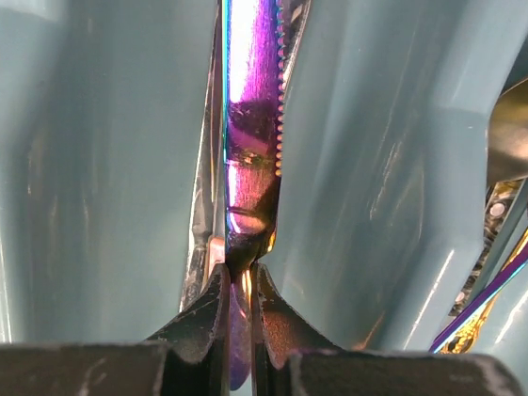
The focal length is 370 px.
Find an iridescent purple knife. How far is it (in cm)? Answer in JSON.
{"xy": [251, 15], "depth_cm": 10.8}
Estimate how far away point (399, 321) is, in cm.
11.0
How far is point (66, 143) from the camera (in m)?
0.107
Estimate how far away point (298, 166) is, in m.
0.154
